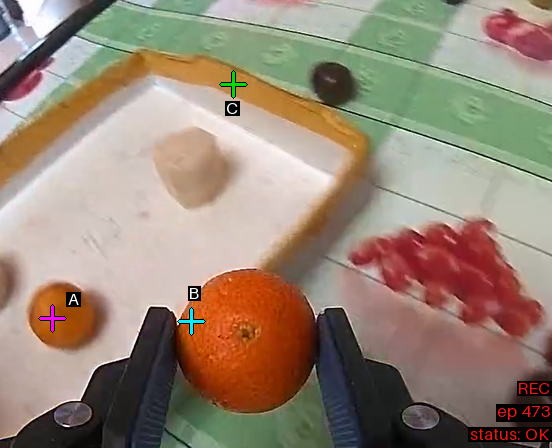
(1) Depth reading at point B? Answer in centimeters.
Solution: 11.8
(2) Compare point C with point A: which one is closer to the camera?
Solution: point A
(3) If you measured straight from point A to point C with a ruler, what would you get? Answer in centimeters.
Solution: 15.5
